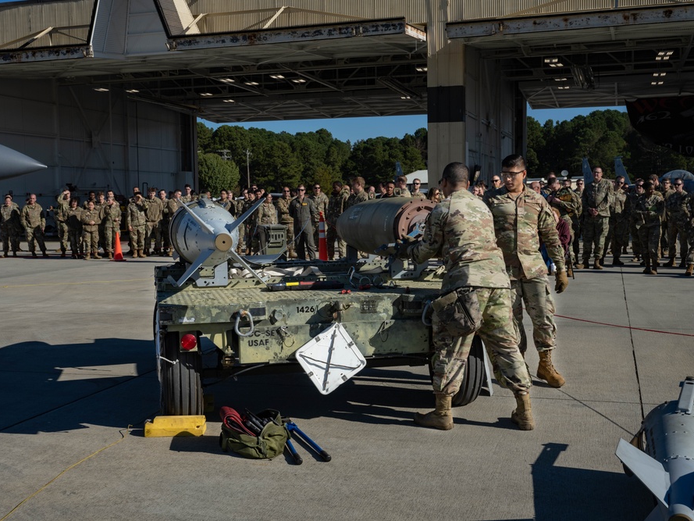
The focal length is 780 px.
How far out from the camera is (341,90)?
32.3 m

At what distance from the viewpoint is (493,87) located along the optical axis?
26211 mm

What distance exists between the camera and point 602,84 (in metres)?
31.3

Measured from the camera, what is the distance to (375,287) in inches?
230

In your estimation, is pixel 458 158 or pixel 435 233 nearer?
pixel 435 233

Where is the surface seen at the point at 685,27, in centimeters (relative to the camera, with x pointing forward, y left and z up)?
(1896, -821, 565)

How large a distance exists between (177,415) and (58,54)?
19929 millimetres

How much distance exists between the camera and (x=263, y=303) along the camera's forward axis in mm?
5141

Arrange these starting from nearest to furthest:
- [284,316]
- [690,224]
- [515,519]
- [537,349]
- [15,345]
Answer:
[515,519] → [284,316] → [537,349] → [15,345] → [690,224]

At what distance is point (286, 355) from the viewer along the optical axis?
518 centimetres

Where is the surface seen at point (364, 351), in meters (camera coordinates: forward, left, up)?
(5.32, -0.12, -0.62)

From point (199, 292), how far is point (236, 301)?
680 mm

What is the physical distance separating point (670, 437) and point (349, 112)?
35.7 meters

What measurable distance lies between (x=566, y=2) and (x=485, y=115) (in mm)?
5054

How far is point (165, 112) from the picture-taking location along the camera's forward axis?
37013mm

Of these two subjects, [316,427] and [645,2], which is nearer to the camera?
[316,427]

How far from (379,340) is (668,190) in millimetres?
13456

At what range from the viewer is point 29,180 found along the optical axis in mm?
29018

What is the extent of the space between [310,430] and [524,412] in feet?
4.86

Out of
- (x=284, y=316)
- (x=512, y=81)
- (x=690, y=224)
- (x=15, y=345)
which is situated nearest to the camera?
(x=284, y=316)

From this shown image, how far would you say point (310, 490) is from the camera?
4.29 metres

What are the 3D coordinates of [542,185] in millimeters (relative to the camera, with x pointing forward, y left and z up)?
(18462, -4635, 1773)

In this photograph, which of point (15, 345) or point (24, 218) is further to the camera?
point (24, 218)
